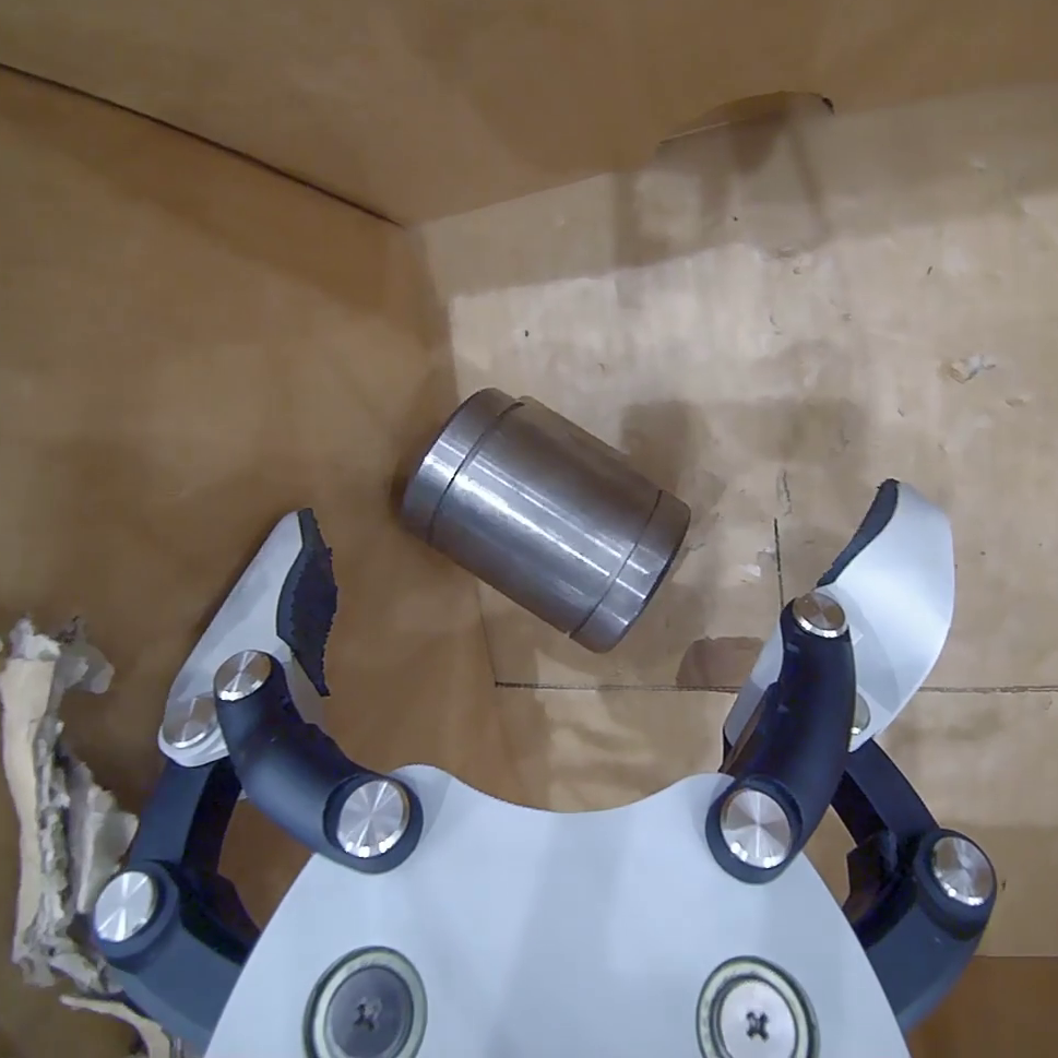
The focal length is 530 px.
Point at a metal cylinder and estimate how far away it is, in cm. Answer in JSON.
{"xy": [537, 507], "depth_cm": 13.3}
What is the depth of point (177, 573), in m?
0.101
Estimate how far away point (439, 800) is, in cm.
6.1
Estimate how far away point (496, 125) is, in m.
0.125
